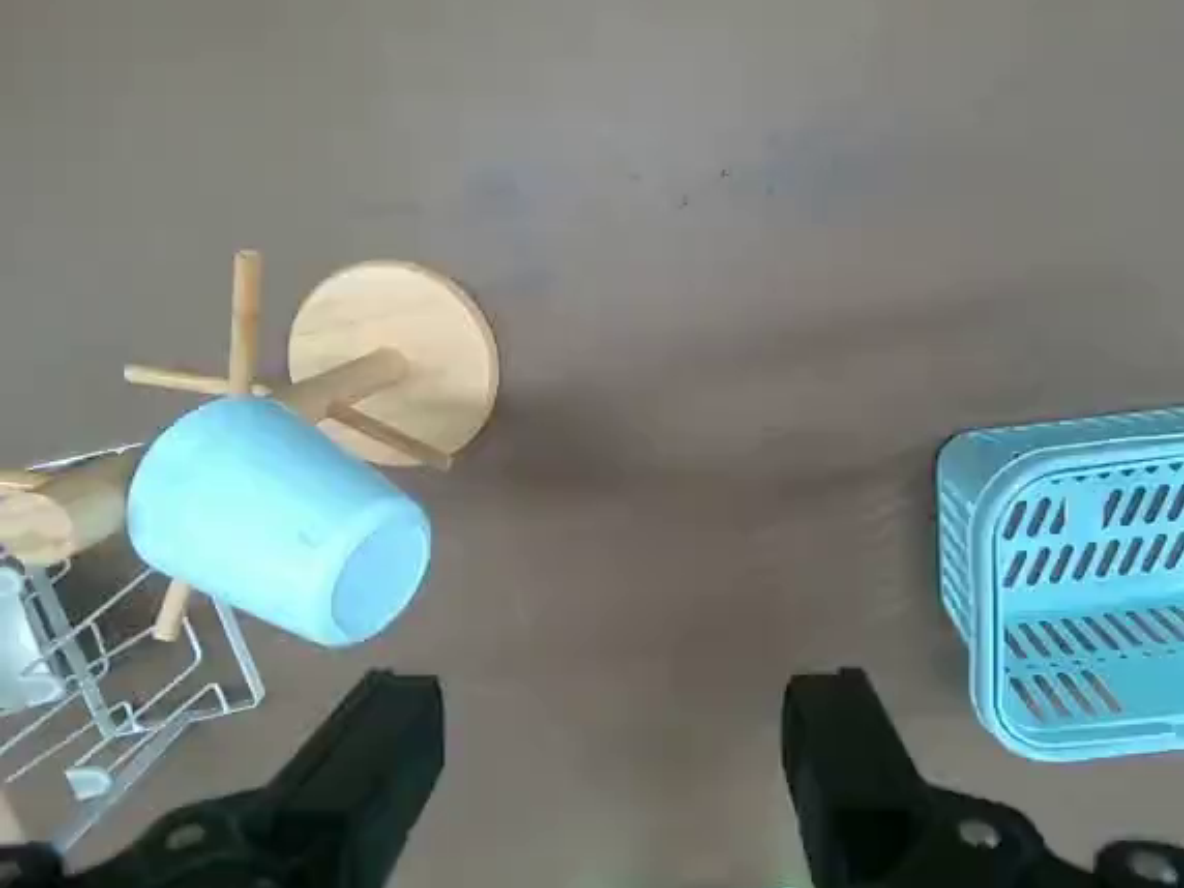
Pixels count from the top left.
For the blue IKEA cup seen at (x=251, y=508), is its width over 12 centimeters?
no
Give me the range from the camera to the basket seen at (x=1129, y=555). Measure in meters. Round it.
0.62 meters
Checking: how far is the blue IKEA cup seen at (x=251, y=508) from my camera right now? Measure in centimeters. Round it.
27 centimeters
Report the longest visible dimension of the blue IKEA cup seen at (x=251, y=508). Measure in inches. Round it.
4 inches
